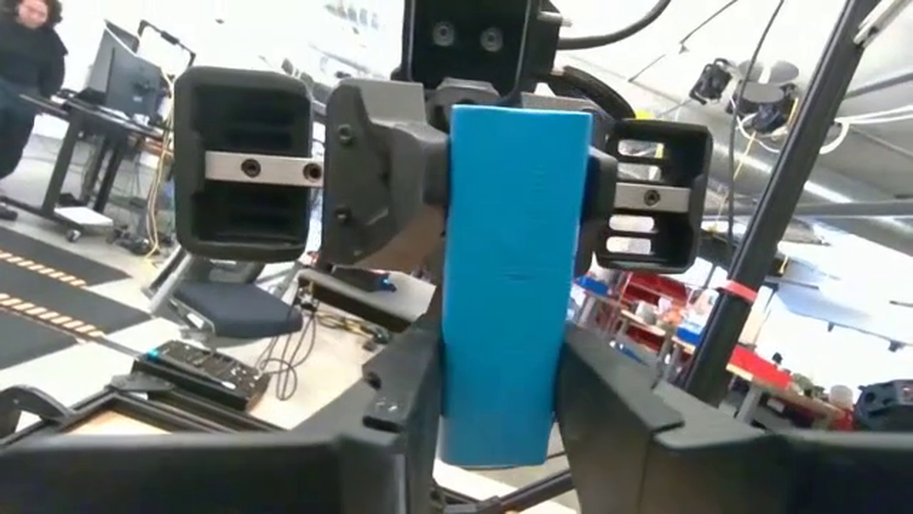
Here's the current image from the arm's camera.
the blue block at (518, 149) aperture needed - 2.3 centimetres
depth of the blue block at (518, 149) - 8.1 centimetres
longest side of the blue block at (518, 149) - 7.2 centimetres
